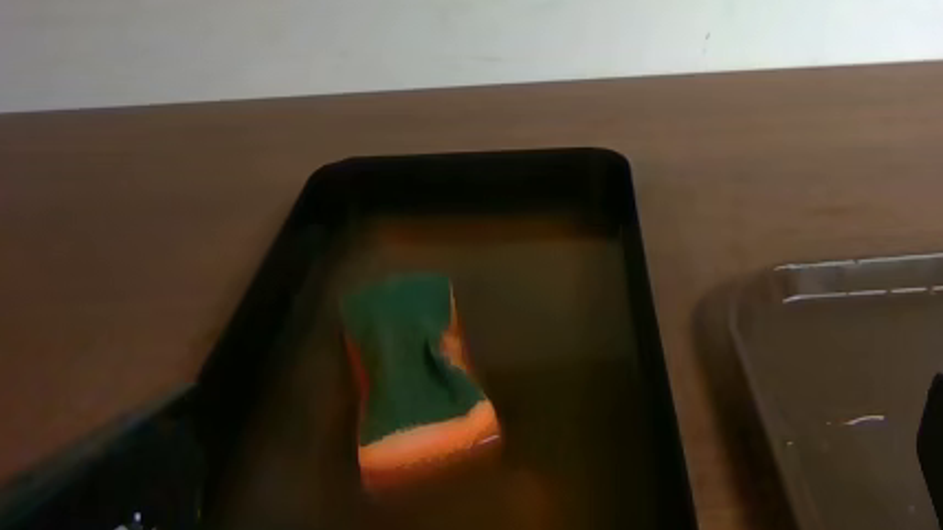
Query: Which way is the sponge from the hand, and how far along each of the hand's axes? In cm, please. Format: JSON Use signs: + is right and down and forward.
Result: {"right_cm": -5.6, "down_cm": 13.9, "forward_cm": 13.2}
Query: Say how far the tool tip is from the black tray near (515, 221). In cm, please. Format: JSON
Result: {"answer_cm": 34.3}
